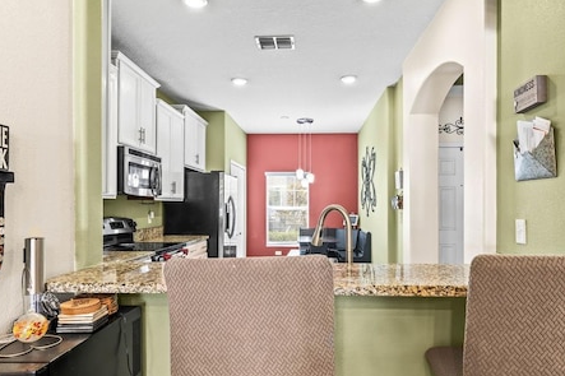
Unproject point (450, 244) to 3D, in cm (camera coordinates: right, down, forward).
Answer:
(178, 60, 447)

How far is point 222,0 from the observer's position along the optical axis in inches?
111

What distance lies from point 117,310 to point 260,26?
239cm

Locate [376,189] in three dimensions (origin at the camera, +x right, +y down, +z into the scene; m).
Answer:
(1.25, 0.02, 5.64)

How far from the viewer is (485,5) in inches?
87.5

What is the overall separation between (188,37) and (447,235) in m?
3.17

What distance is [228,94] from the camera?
5080mm

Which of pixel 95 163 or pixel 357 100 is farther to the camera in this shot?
pixel 357 100

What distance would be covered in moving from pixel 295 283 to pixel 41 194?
36.5 inches

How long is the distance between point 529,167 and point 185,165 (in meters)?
3.95

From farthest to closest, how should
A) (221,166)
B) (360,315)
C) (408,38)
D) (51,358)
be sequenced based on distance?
1. (221,166)
2. (408,38)
3. (360,315)
4. (51,358)

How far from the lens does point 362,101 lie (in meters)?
5.34

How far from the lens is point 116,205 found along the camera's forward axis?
4163 mm

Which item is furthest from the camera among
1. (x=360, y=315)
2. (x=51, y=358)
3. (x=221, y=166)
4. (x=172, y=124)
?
(x=221, y=166)

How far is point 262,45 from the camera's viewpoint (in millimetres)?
3558

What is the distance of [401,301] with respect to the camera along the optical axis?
1.51m

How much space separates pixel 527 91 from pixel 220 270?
61.8 inches

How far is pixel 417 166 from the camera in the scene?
374cm

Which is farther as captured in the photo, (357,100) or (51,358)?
(357,100)

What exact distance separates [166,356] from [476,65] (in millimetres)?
2104

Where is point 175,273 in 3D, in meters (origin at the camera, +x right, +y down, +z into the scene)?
(-0.27, 0.22, 1.08)

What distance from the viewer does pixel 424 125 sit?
3746 millimetres

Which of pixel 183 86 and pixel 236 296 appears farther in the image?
pixel 183 86
